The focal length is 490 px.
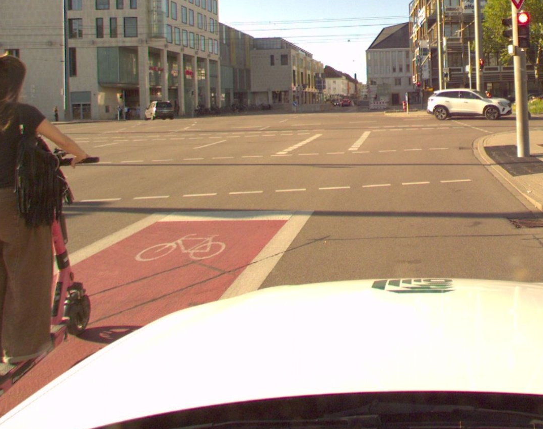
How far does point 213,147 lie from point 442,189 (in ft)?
32.0

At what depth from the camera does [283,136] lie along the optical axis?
19289 mm

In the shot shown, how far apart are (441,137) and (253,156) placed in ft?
21.8

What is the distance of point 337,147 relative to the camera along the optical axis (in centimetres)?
1419

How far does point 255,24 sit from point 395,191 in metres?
28.6

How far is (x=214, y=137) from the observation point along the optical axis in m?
20.5

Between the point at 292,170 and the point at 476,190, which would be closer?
the point at 476,190

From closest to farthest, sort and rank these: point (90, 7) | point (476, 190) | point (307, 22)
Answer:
point (476, 190) → point (307, 22) → point (90, 7)

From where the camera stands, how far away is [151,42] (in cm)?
6665

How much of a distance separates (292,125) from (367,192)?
18.3 m

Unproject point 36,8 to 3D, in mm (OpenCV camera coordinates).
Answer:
(-28341, -25194, 66330)

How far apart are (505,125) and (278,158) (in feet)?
41.3

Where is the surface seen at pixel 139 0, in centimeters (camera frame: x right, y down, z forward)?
(-1643, -2619, 6391)

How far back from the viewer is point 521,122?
828 inches

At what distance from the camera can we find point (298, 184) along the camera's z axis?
29.1 feet

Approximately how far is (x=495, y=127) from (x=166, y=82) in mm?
59406

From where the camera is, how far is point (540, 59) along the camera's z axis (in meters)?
53.0

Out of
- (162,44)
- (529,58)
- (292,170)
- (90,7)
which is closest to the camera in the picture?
(292,170)

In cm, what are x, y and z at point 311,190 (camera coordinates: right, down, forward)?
(65, -36, 816)

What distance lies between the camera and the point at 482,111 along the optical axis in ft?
75.6

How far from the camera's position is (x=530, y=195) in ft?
21.6

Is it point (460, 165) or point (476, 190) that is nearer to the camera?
point (476, 190)

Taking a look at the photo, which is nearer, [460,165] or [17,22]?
[460,165]
